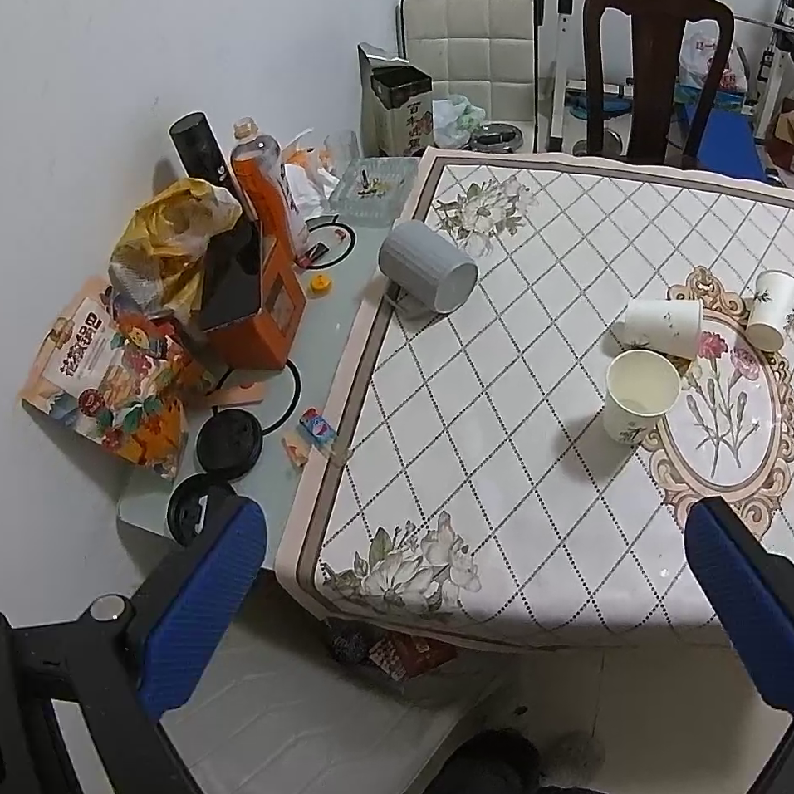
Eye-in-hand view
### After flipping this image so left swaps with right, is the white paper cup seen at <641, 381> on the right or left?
Left

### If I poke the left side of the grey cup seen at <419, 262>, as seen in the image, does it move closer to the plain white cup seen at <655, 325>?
Yes

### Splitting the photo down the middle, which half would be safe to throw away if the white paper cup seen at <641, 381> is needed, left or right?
Left

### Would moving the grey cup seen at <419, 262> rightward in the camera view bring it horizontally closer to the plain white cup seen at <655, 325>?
Yes

